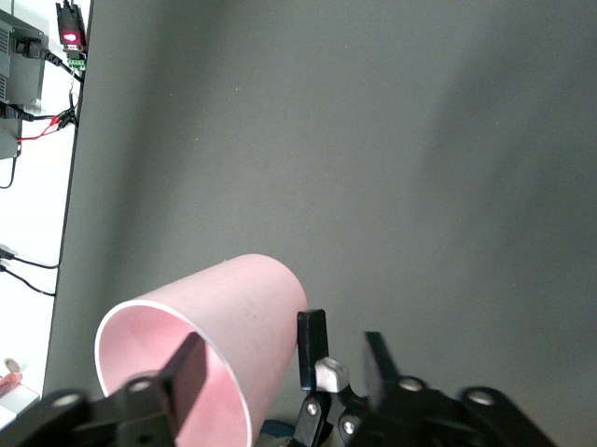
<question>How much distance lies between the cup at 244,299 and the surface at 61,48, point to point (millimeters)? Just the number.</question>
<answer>597</answer>
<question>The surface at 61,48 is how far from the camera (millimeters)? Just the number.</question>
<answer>546</answer>
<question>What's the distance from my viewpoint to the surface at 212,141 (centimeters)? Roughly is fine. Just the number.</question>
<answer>55</answer>
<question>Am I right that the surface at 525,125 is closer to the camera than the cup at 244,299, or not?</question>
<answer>No</answer>
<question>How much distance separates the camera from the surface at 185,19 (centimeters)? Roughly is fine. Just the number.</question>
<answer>49</answer>
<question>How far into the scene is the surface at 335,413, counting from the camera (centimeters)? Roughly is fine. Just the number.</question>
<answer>17</answer>
